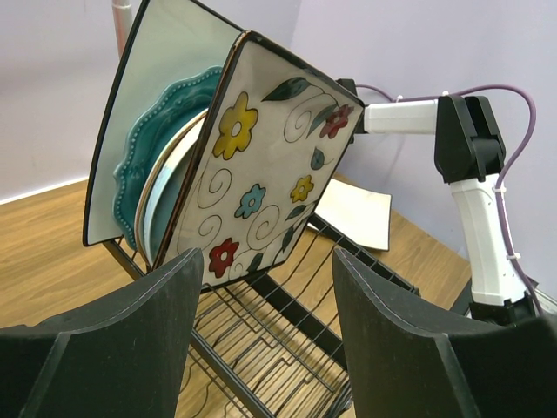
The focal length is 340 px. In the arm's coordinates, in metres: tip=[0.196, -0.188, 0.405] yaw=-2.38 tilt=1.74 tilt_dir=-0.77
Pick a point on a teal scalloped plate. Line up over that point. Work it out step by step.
Teal scalloped plate: at (184, 97)
Spot straight below the gripper: below the image
Gap right in the image ≈ -0.071 m
Gap up in the image ≈ 0.166 m
Image right, in the arm's axes = (cos(yaw), sin(yaw)) = (cos(-2.38), sin(-2.38)) = (-0.724, -0.690)
Image up, in the arm's axes = (-sin(yaw), cos(yaw)) = (0.690, -0.724)
Move = gap right · image right + gap up · image up = -0.071 · (-0.724, -0.690) + 0.166 · (0.690, -0.724) = (0.166, -0.071) m
Goal = tip + move = (0.196, -0.188) + (0.166, -0.071) = (0.362, -0.259) m
Distance to move = √(0.166² + (-0.071)²) = 0.181 m
Lined up to begin with (within 0.02 m)? 0.181 ≥ 0.02, so no
